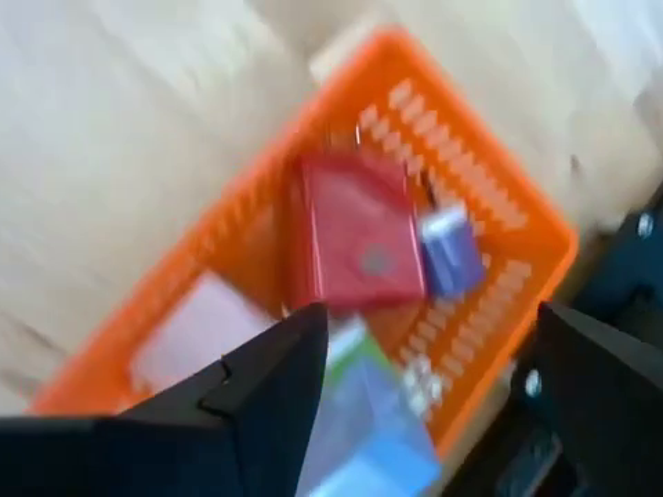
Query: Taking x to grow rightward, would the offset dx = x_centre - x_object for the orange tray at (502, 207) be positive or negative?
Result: negative
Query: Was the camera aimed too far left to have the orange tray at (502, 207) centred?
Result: yes
